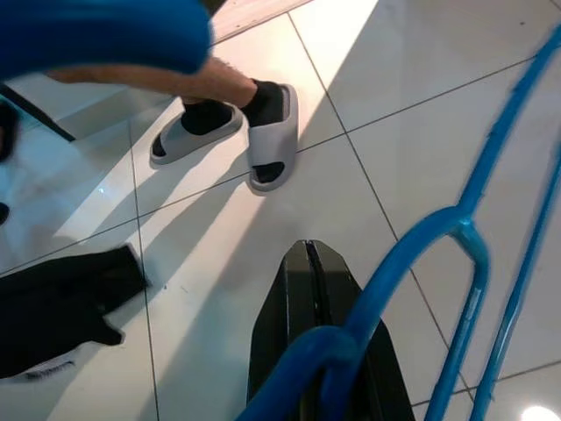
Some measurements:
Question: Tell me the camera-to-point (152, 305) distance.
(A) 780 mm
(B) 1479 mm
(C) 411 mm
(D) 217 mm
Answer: A

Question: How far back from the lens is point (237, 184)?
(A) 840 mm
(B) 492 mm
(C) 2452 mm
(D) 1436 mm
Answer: A

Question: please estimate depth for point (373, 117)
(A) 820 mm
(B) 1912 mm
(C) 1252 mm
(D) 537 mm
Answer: A

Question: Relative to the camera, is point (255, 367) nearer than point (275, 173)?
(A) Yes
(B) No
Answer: A

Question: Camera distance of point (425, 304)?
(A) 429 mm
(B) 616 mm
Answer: B

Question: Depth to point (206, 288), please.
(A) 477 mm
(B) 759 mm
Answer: B

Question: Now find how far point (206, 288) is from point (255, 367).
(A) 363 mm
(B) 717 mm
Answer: B

